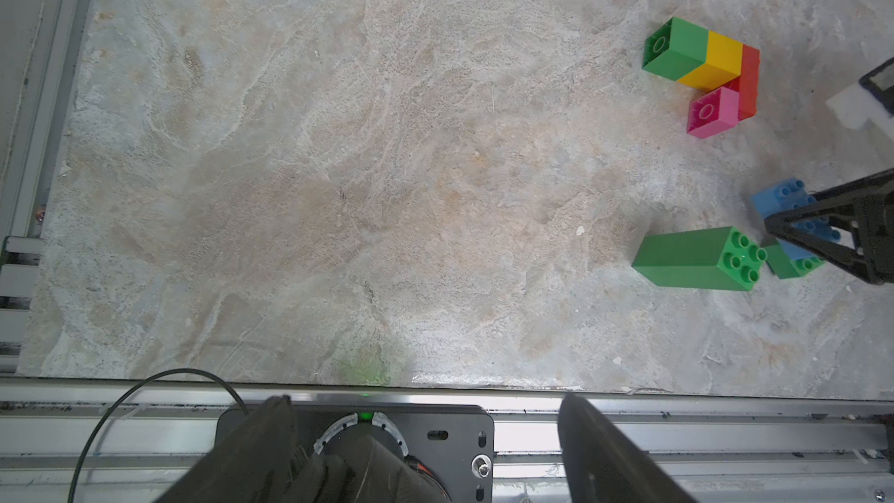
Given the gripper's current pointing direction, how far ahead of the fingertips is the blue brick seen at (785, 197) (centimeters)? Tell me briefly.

21.8 centimetres in the pointing direction.

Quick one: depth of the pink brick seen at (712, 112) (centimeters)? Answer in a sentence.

It's 30.4 centimetres away.

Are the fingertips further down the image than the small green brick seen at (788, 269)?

Yes.

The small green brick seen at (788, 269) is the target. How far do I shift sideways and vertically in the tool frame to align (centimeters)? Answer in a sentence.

To line the gripper up with the small green brick seen at (788, 269) in its own frame, it should move 33.6 centimetres right and 8.7 centimetres down.

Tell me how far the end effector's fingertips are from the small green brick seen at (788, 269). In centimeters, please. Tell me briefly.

39.7 centimetres in a straight line.

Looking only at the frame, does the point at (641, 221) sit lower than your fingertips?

No.

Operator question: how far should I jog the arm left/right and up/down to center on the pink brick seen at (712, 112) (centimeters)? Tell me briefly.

26.4 centimetres right and 3.5 centimetres up, then it's aligned.

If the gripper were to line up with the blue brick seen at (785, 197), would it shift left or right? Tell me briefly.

Right.

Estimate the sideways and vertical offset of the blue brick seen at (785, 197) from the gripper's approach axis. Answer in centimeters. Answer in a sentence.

To center the blue brick seen at (785, 197) on the tool axis, the gripper moves 33.0 centimetres right and 3.0 centimetres down.

